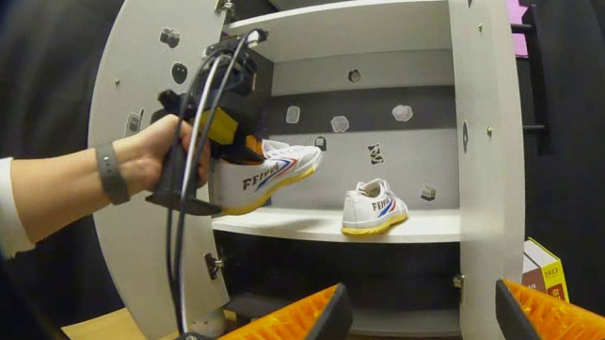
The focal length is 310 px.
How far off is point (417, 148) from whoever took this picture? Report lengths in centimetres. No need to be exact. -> 69cm
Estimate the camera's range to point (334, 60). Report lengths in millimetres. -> 771mm
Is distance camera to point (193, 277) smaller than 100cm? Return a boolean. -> true
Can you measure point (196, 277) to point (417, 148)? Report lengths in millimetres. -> 598mm
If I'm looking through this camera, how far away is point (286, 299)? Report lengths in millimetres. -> 549mm
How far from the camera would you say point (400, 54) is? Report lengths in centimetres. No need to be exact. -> 70cm
